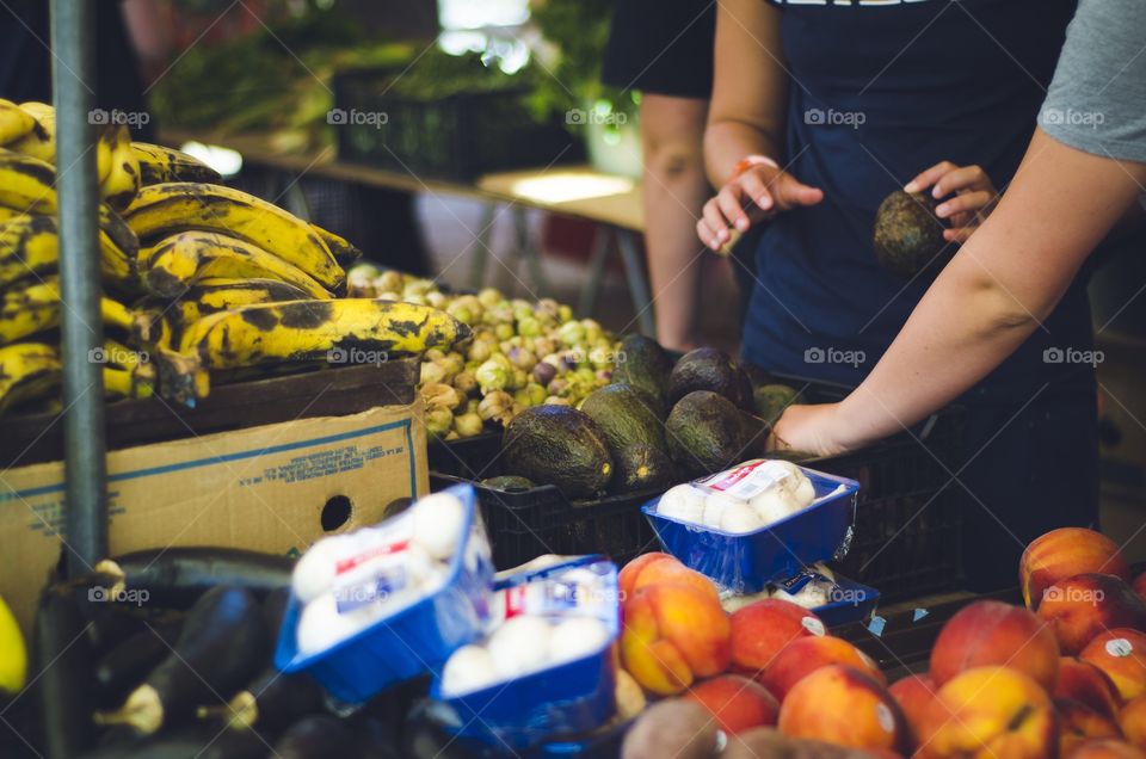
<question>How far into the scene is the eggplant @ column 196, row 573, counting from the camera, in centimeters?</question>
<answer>~129 cm</answer>
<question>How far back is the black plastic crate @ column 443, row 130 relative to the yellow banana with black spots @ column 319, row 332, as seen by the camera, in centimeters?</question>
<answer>~217 cm</answer>
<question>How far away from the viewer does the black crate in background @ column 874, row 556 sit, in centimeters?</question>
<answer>~157 cm</answer>
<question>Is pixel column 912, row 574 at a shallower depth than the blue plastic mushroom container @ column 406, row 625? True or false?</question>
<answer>false</answer>
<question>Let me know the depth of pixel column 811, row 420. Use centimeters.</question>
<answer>~164 cm</answer>
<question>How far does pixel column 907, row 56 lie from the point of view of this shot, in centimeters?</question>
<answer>~180 cm</answer>
